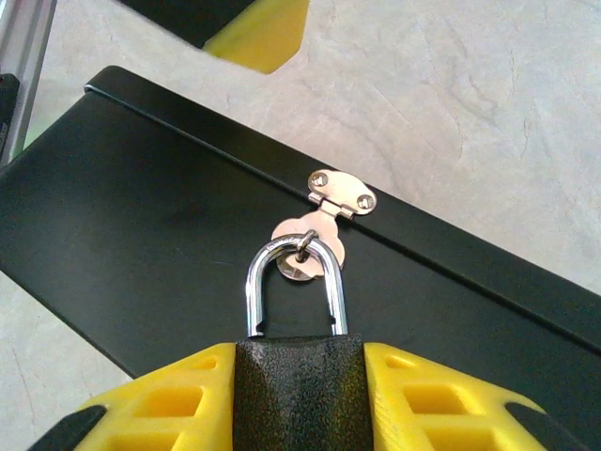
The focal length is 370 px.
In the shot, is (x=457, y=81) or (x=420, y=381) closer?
(x=420, y=381)

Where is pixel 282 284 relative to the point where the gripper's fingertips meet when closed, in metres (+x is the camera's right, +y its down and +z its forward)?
(-0.006, -0.017, 0.021)

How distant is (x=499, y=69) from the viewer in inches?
15.19

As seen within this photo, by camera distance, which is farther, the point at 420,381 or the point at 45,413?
the point at 45,413

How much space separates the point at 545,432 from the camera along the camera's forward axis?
0.181ft

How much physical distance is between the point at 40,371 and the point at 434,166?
0.36 m

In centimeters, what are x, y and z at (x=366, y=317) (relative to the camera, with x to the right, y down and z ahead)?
(2.1, 2.7, 10.8)

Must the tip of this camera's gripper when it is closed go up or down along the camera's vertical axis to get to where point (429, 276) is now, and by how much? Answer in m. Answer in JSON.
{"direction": "up", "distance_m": 0.020}

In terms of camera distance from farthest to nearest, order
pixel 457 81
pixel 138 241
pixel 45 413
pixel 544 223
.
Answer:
1. pixel 457 81
2. pixel 544 223
3. pixel 45 413
4. pixel 138 241

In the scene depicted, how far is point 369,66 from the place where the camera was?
39.7 centimetres

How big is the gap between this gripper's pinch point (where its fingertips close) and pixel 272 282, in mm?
29

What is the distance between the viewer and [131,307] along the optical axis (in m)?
0.12

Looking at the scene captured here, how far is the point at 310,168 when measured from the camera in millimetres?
131

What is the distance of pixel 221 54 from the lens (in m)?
0.10

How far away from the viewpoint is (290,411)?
7.6cm

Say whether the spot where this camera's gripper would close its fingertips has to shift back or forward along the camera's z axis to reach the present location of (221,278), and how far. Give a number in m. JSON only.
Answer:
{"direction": "forward", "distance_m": 0.026}

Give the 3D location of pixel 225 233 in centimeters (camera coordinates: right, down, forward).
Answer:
(-2.4, 0.2, 12.5)

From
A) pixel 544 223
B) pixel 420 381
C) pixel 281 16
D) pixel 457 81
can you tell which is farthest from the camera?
pixel 457 81

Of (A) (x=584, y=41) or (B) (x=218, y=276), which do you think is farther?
(A) (x=584, y=41)

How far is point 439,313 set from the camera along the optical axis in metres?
0.11

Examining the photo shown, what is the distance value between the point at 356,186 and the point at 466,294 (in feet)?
0.16

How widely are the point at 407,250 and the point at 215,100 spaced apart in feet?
1.08

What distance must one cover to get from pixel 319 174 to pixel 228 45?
0.05 m

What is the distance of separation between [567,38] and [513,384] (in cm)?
46.2

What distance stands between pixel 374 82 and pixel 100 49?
32.5cm

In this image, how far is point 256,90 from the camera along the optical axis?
390 mm

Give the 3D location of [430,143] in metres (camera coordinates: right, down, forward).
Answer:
(0.127, -0.079, 0.347)
